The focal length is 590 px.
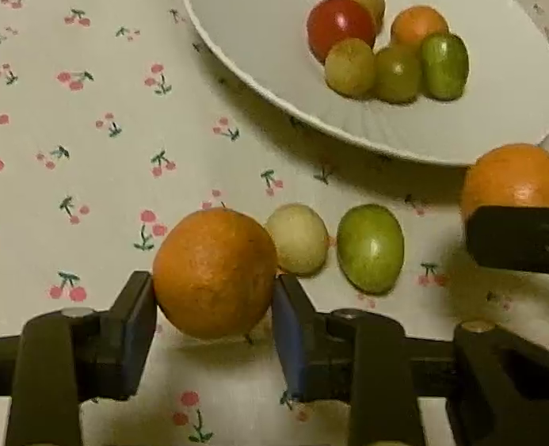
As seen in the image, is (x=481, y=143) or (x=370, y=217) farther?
(x=481, y=143)

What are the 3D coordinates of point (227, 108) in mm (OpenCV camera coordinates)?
(-21, -53, 268)

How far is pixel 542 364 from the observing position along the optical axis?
0.284 ft

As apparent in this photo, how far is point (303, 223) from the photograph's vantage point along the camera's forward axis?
22.6cm

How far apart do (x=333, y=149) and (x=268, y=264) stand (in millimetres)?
132

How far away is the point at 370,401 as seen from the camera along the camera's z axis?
3.16 inches

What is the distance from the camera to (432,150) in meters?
0.25

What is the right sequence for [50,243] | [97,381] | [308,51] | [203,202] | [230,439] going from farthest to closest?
1. [308,51]
2. [203,202]
3. [50,243]
4. [230,439]
5. [97,381]

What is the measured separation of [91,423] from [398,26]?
0.25m

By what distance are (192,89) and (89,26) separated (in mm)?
73

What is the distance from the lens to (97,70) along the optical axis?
0.27 metres

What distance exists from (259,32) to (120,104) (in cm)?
7.9

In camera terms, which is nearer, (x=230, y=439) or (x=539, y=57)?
(x=230, y=439)

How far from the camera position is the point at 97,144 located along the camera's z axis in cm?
25.0

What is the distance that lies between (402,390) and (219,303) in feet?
0.22

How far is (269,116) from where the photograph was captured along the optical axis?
0.27 m

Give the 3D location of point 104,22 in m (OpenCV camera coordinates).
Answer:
(-0.089, -0.105, 0.290)

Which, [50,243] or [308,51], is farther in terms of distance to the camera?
[308,51]

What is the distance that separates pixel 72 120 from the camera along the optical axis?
0.25m

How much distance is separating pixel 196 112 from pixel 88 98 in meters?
0.05

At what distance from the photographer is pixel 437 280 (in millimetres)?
249

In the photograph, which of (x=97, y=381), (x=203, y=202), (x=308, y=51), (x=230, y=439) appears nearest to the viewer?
(x=97, y=381)

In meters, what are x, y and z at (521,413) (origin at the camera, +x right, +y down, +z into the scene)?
(0.033, 0.026, 0.071)
